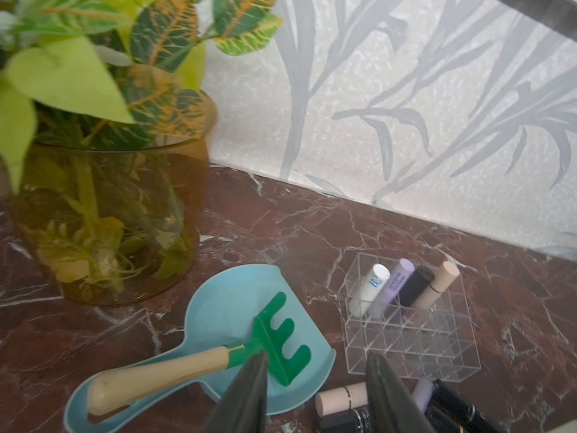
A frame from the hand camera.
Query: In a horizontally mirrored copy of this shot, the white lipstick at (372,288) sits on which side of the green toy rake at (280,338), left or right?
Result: Left.
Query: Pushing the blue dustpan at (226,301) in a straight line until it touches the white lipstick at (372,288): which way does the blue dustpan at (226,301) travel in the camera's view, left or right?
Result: Right.
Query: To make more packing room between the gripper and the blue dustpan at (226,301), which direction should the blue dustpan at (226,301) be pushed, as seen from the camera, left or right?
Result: Left.
